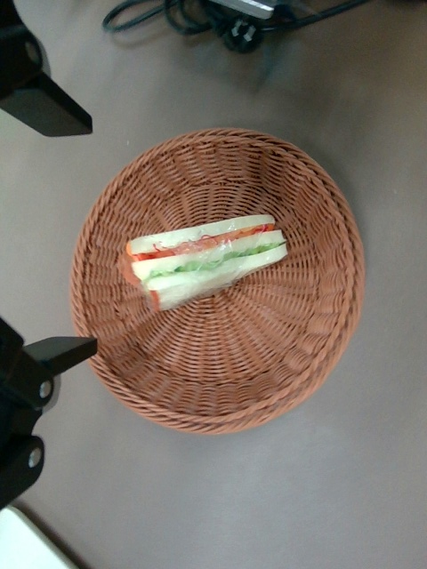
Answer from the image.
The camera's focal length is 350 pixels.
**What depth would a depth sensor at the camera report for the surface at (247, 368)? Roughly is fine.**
roughly 0.35 metres

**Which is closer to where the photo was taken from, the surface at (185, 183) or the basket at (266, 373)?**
the basket at (266, 373)

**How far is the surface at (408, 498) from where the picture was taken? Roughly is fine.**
roughly 0.30 metres

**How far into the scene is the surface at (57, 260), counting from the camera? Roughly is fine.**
roughly 0.45 metres

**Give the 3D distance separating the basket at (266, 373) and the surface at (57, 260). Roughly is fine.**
roughly 0.31 metres

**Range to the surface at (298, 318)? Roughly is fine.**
roughly 0.34 metres

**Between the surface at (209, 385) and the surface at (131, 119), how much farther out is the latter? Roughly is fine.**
roughly 0.09 metres

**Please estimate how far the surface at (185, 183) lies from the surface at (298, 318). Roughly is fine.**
roughly 0.20 metres

